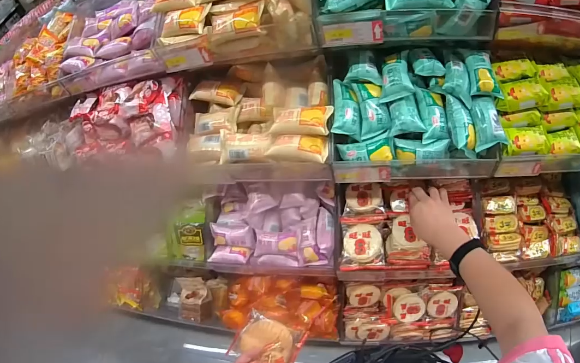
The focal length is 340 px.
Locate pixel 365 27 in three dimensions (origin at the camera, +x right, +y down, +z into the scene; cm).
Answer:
(11.9, -23.7, 47.6)

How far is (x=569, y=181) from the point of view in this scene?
2.065ft

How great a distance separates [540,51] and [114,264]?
1.272m

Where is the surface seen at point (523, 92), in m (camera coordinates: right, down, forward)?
(0.405, -0.149, 0.464)

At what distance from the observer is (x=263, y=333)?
460 mm

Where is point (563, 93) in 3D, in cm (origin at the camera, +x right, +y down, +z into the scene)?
(50.1, -15.3, 44.7)

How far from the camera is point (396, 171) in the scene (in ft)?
1.942

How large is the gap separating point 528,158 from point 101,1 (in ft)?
3.440

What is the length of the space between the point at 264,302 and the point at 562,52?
878mm

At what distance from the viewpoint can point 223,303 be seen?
0.883 m

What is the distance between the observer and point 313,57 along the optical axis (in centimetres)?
62.3

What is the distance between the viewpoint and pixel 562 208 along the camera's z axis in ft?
1.953

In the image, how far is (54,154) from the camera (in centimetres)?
69.9

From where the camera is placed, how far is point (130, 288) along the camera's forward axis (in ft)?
3.093

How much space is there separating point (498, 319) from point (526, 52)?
1.646 ft

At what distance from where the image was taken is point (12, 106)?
700mm
